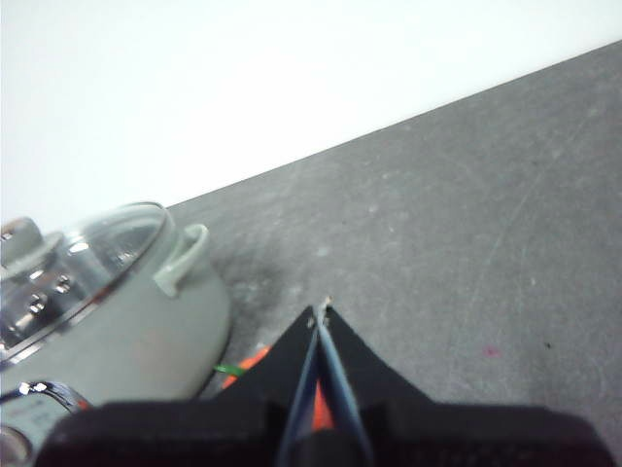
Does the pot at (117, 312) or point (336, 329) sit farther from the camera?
pot at (117, 312)
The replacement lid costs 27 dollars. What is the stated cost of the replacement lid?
The stated cost of the replacement lid is 27 dollars.
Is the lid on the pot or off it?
On the pot.
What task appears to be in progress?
The gripper appears to be reaching for an orange-red object with a green part on a dark surface.
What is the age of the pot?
The photo cannot tell.
